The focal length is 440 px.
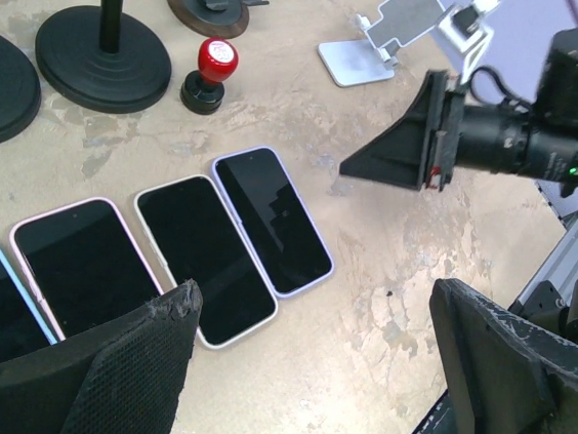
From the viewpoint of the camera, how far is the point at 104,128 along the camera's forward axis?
41.7 cm

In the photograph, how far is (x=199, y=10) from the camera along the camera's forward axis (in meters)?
0.497

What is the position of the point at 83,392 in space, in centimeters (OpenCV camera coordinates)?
(-3.8, 3.3, 8.7)

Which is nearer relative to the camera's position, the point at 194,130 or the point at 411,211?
the point at 194,130

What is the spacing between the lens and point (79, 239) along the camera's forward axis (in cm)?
36.1

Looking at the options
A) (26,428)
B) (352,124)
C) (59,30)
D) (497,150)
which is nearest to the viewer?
(26,428)

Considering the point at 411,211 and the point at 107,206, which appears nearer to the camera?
the point at 107,206

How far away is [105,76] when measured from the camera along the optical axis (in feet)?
1.364

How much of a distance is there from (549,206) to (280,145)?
1.552ft

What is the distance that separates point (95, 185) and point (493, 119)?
0.338 meters

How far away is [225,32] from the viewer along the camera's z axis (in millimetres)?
510

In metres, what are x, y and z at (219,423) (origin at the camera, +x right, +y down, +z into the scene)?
(-0.054, 0.165, 0.362)

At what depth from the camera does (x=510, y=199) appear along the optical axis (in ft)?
2.066

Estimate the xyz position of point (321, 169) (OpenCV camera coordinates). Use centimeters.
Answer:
(3.8, -5.4, 50.1)

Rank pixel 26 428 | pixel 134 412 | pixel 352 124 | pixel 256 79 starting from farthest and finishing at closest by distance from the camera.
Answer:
1. pixel 352 124
2. pixel 256 79
3. pixel 134 412
4. pixel 26 428

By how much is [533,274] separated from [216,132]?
471mm

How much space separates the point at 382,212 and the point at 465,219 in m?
0.141

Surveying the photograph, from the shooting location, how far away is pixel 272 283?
41.4cm

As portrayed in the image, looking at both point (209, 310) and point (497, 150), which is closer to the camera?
point (497, 150)

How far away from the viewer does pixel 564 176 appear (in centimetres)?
33.4

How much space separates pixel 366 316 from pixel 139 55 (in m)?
0.339

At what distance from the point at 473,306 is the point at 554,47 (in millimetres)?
258

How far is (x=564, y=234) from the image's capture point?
0.656 m
